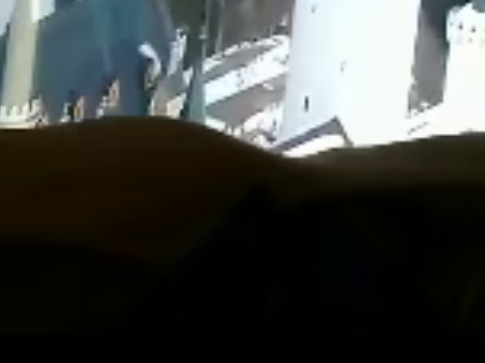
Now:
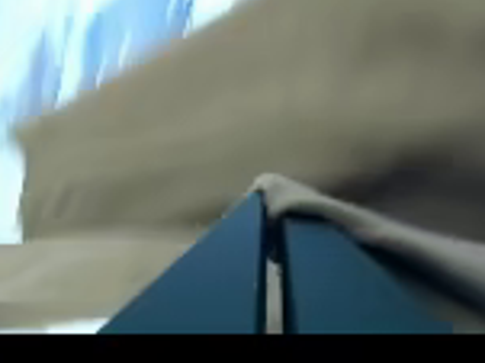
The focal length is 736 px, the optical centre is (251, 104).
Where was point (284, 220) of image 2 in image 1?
on the gripper
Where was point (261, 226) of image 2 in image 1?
on the gripper
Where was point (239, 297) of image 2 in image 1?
on the gripper
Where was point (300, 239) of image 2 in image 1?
on the gripper
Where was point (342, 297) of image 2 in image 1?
on the gripper
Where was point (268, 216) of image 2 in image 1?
on the gripper
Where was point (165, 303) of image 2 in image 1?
on the gripper
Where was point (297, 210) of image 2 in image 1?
on the gripper
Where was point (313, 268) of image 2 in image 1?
on the gripper
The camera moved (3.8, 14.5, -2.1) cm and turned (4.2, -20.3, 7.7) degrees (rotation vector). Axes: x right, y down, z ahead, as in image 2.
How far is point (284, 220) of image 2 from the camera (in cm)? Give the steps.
In image 1: it moves with the camera, so can't triangulate
Depth by eye ≈ 14.6 cm
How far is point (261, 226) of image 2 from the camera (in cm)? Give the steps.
In image 1: it moves with the camera, so can't triangulate
Depth by eye ≈ 14.2 cm
